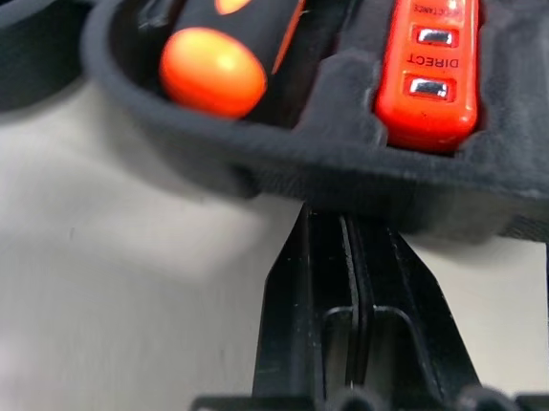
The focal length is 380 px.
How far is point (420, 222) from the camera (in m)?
0.08
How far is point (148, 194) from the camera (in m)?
0.10
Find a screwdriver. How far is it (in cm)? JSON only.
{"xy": [226, 47], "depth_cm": 8.4}
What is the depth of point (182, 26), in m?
0.09
